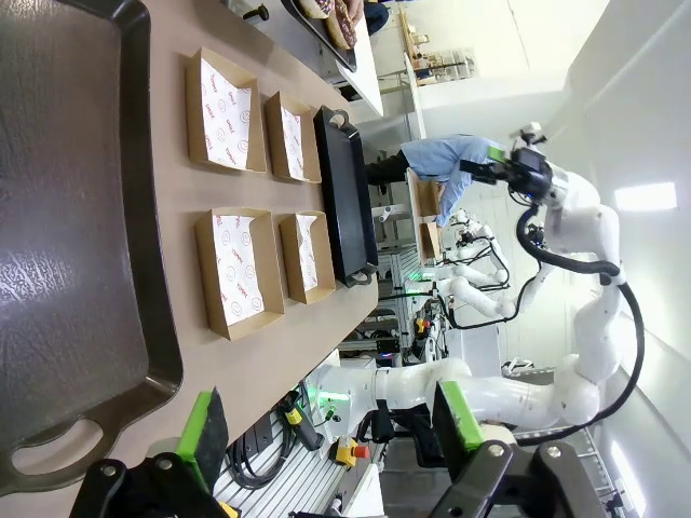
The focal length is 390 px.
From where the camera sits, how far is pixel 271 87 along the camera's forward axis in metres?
0.64

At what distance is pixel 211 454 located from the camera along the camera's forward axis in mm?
106

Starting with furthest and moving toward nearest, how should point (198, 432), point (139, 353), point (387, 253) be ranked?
point (387, 253) → point (139, 353) → point (198, 432)

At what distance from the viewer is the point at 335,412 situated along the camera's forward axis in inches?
39.55

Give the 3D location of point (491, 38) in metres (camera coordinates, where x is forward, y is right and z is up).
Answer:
(3.712, 1.750, 2.611)

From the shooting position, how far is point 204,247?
41.5cm

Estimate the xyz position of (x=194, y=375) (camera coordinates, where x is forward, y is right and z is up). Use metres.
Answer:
(0.388, -0.153, -0.115)

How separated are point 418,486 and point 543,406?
3.37 meters

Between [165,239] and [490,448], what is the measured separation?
367 millimetres

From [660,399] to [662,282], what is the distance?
901 mm

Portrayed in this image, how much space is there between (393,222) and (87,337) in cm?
295.3

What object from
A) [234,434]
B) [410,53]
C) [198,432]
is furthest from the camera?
[410,53]

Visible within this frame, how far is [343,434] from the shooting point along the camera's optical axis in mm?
1053

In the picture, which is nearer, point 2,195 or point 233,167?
point 2,195

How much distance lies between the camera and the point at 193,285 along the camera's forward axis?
40.9 centimetres

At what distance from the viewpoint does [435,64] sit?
4116 mm

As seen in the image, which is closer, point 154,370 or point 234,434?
point 154,370

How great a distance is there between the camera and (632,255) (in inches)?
102.15

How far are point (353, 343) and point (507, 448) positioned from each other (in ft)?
8.87

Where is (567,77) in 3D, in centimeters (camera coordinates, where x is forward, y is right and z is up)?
(333.9, 244.1, 202.5)

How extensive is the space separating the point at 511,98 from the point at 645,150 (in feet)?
6.37

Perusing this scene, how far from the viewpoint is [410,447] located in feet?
11.93

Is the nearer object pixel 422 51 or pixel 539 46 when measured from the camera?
pixel 539 46
